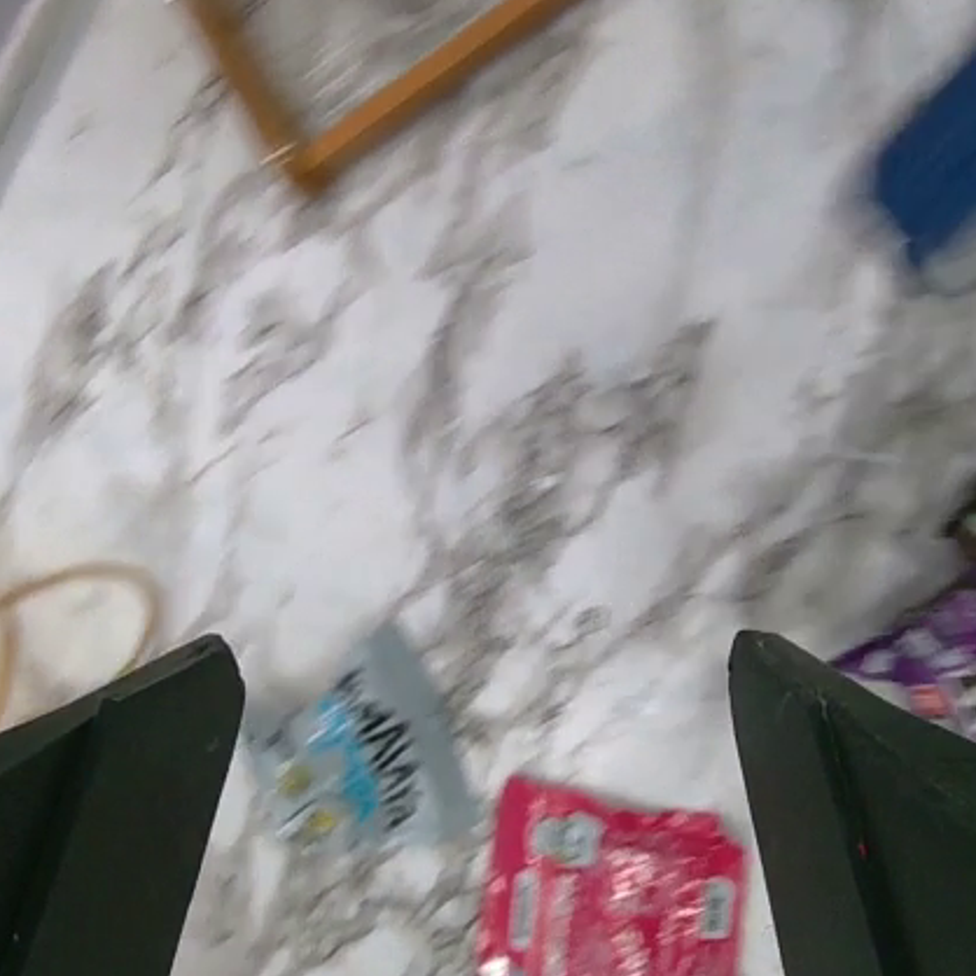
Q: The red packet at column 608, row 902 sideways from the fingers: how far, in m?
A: Around 0.039m to the right.
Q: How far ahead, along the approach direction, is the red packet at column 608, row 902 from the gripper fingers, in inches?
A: Approximately 1.5in.
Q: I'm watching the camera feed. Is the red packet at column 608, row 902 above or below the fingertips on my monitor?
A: In the shot, the red packet at column 608, row 902 is below the fingertips.
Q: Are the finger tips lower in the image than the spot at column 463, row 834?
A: No.
